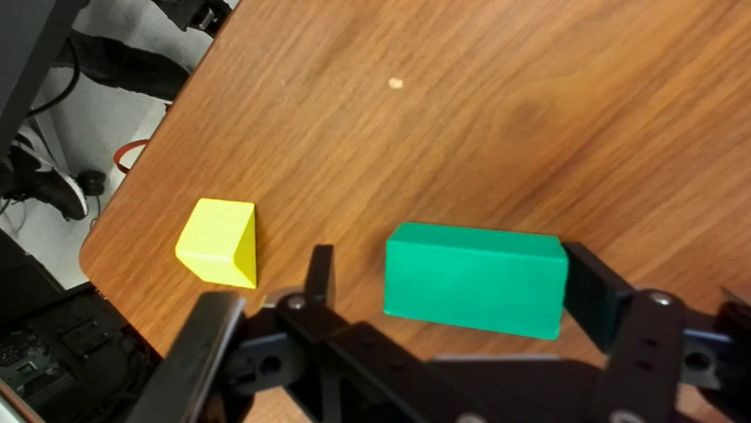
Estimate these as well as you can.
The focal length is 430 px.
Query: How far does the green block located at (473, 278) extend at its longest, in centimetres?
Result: 6.4 centimetres
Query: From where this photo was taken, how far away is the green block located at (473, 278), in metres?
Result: 0.158 metres
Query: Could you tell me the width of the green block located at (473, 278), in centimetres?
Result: 3.9 centimetres
